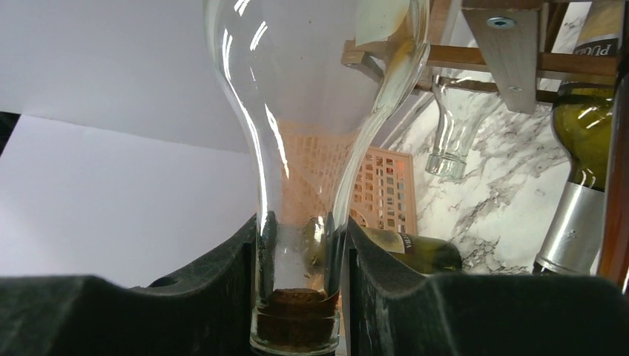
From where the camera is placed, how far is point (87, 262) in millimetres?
745

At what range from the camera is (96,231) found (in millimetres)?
773

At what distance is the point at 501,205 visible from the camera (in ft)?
1.239

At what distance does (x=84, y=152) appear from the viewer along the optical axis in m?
0.834

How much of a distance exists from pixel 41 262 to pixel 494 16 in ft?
3.139

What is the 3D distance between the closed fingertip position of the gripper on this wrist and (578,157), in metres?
0.180

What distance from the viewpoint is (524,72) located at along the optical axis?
0.145 meters

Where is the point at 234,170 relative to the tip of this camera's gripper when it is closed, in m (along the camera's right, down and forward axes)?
(-0.227, -0.045, 0.760)

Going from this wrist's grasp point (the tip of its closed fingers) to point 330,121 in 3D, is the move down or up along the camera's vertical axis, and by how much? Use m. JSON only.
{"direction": "up", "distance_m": 0.038}

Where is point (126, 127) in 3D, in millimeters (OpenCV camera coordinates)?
(-502, -140, 846)

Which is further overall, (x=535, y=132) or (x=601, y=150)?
(x=535, y=132)

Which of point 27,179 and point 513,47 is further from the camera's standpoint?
point 27,179

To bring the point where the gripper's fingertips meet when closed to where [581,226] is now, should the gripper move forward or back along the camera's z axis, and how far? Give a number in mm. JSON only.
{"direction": "forward", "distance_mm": 45}

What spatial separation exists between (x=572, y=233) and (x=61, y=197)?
0.981m

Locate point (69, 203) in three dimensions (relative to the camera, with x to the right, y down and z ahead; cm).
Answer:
(-60.7, 5.8, 78.2)

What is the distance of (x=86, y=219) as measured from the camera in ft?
2.549

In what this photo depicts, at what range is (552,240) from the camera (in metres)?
0.208

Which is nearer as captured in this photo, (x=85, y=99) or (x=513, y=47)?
(x=513, y=47)

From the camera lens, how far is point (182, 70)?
633mm

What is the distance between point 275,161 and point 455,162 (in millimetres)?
207

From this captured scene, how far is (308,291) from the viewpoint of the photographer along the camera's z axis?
107mm

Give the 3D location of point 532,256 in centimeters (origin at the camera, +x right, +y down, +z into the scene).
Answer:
(21.9, 7.8, 32.2)

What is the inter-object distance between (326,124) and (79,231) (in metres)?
0.884

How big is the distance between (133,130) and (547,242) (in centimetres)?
92.9

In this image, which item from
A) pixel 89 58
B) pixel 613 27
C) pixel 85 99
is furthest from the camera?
pixel 85 99

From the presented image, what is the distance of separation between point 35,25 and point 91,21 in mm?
111

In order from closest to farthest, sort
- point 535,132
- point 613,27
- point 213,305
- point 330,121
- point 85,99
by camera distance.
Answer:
point 213,305, point 330,121, point 613,27, point 535,132, point 85,99
